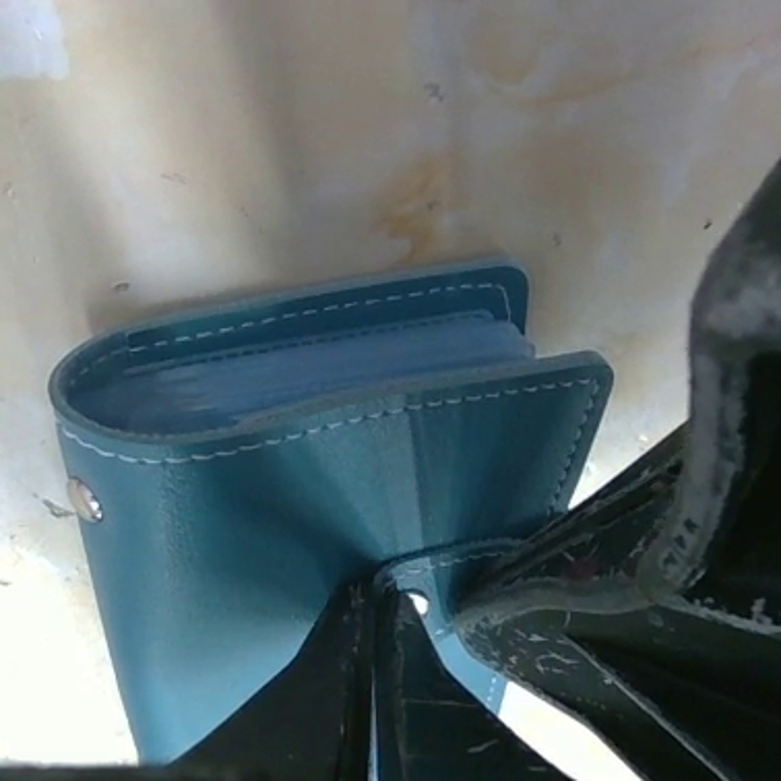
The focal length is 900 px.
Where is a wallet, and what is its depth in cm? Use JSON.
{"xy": [317, 432], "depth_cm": 12.2}
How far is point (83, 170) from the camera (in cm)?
10.9
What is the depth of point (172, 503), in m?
0.120
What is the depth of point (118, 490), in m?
0.118
